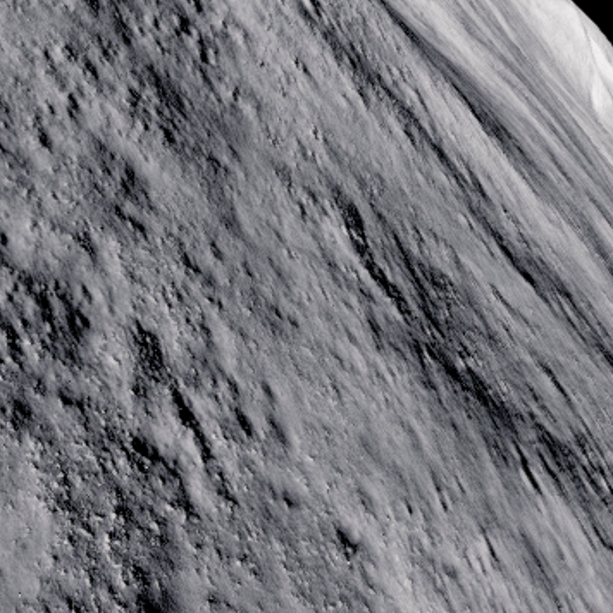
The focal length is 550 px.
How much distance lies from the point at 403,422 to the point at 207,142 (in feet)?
28.1

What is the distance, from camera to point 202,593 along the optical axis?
7638 mm

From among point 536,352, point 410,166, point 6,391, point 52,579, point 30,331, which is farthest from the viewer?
point 410,166

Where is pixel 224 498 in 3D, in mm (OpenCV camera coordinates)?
(-1282, 2906, 8696)

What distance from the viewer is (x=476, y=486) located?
14092 mm

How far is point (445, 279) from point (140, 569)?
52.6 ft

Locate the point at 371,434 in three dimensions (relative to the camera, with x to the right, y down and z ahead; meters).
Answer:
(1.34, 2.68, 12.26)

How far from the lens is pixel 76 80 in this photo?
37.7ft

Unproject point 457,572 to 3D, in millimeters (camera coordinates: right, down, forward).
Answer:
(2944, 5217, 11796)

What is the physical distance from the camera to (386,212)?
2030cm

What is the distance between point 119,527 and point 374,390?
7.33 m

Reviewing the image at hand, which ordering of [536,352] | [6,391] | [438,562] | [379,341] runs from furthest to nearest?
[536,352] > [379,341] > [438,562] > [6,391]

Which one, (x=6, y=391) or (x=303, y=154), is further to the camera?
(x=303, y=154)

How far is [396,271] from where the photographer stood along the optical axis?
712 inches

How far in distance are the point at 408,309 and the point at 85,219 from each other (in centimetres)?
1039

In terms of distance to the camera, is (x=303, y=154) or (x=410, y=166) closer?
(x=303, y=154)

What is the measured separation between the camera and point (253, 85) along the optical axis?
17853mm

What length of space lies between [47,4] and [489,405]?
636 inches

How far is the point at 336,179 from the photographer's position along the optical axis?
1871 centimetres

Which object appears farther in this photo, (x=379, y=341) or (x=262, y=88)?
(x=262, y=88)

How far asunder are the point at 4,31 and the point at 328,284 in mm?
9445

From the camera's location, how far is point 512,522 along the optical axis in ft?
47.3

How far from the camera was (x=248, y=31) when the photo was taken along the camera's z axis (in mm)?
19811
